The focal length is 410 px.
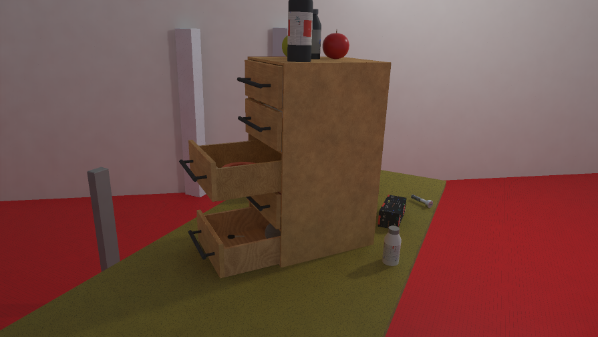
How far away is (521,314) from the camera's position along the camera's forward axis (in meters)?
2.213

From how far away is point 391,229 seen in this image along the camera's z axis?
112.1 centimetres

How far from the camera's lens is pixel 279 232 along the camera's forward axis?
119.5 cm

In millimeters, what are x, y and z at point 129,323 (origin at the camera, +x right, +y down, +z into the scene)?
(-370, 340, 888)

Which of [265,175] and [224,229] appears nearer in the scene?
[265,175]

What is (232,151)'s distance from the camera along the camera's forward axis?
3.913 ft

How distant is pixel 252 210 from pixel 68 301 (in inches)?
21.40

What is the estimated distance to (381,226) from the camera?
4.491 feet

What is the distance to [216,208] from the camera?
1.478m

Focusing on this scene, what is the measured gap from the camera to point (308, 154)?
1049 mm

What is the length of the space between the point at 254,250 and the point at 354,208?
313 mm

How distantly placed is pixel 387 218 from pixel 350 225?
0.218 metres

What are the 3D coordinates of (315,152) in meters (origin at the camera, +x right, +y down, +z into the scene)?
(0.042, -0.043, 1.056)

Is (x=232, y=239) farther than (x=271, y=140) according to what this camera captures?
Yes

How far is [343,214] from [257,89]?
42.5 centimetres

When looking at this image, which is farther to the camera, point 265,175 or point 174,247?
point 174,247

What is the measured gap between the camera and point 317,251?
1.160 m
